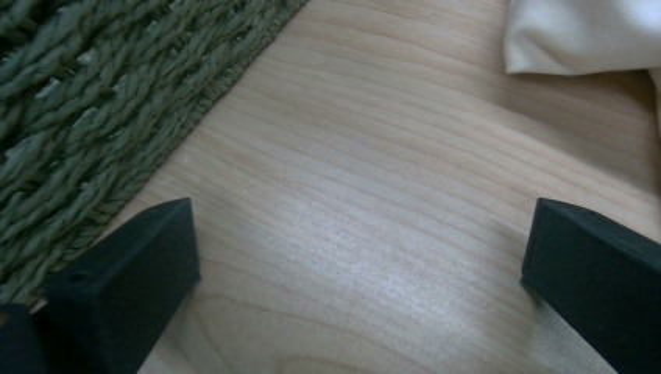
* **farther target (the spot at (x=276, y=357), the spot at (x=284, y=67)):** spot at (x=284, y=67)
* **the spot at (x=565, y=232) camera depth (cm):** 7.1
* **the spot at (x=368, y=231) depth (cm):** 10.1
